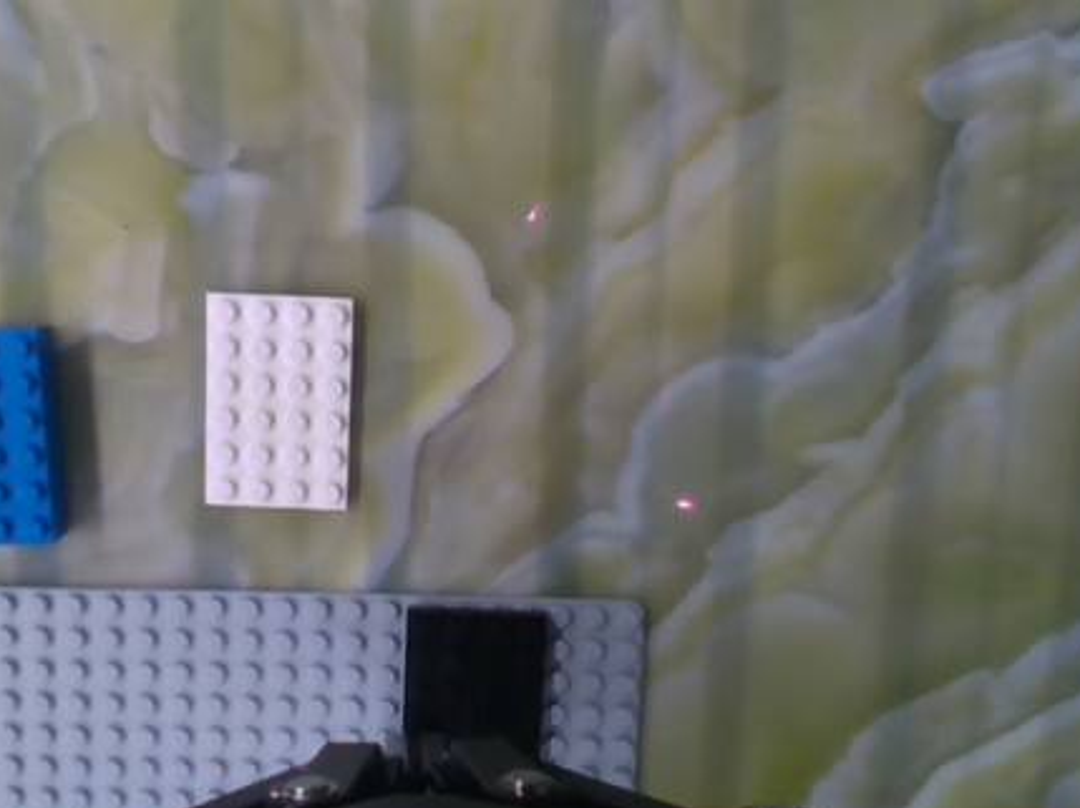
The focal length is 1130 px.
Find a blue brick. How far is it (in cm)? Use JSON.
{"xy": [11, 436], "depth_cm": 24.6}
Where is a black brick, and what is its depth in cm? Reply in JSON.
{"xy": [474, 675], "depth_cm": 26.1}
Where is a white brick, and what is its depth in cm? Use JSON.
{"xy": [280, 398], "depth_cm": 25.2}
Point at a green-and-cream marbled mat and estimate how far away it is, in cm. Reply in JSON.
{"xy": [834, 376], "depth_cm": 25.5}
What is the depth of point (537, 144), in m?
0.246
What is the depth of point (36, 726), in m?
0.267
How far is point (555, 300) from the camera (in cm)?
25.2
